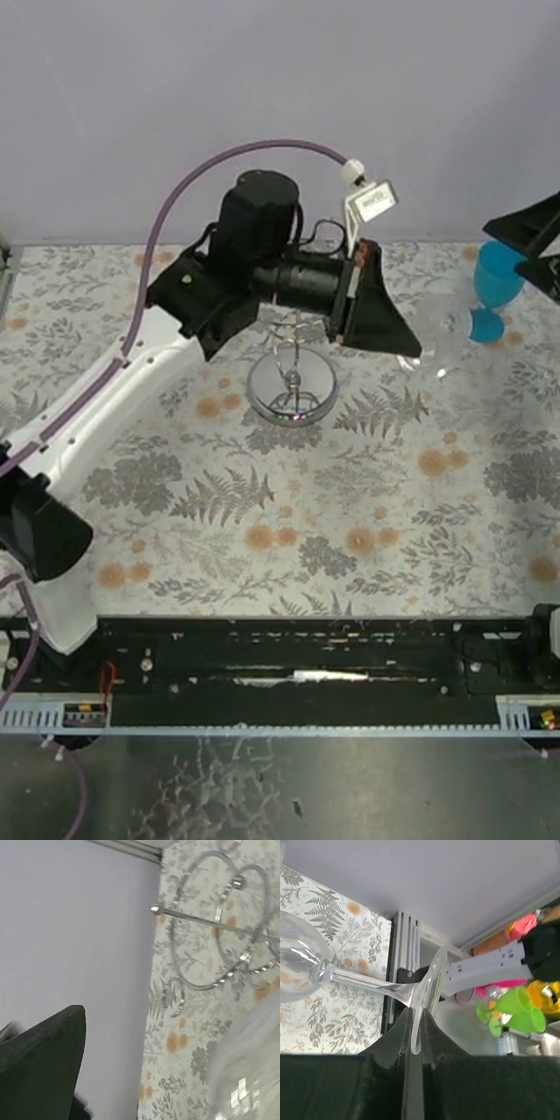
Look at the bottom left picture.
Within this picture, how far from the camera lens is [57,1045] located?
0.123 metres

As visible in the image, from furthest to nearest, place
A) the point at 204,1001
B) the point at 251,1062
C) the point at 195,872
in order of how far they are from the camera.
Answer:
the point at 195,872, the point at 204,1001, the point at 251,1062

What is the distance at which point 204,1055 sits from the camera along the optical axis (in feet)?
2.559

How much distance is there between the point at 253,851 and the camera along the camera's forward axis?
72.7cm

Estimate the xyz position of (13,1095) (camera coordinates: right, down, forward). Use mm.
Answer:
(-28, 26, 95)

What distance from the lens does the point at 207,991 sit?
79.8 cm

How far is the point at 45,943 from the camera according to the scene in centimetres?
95.2

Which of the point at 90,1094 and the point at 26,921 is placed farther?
the point at 90,1094

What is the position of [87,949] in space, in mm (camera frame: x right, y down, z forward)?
(-123, -74, 998)

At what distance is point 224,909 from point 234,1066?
0.602 m

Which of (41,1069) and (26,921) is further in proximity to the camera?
(26,921)

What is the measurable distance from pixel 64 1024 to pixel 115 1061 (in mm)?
917

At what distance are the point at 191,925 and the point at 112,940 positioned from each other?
0.237 meters

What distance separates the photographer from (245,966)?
0.711 metres

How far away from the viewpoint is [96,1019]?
100.6 cm

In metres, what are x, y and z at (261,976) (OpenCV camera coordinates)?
(0.207, -0.006, 0.671)

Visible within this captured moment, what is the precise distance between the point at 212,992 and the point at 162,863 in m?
0.412

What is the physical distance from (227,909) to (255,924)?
0.297 feet

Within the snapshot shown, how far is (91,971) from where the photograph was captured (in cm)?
100.2

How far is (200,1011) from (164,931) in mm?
251

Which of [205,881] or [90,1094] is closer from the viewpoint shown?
[205,881]

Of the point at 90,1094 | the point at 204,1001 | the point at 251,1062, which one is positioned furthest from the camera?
the point at 90,1094

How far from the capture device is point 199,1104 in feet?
2.542
